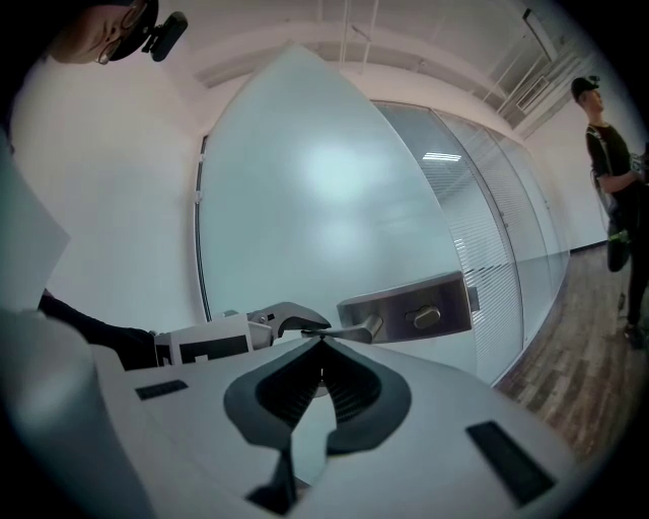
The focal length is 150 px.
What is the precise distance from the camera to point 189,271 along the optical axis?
58.3 cm

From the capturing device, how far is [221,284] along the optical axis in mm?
556

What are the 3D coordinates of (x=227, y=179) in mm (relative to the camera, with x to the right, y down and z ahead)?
(-437, -369, 578)

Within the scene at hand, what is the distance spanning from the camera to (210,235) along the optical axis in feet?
1.97

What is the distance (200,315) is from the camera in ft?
1.86

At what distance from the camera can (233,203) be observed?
0.55 metres

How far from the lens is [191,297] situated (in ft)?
1.84

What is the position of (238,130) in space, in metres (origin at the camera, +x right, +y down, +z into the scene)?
(-0.445, -0.684, 0.589)

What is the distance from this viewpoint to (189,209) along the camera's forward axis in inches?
24.82

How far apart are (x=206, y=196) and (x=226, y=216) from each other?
0.861ft

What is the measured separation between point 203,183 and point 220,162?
168 millimetres

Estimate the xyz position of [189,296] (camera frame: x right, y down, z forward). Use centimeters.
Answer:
(-61.7, 16.2, 55.6)

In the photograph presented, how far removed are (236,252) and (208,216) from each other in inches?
12.21

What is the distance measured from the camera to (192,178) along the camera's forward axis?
0.66 m

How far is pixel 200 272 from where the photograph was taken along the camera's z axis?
608mm
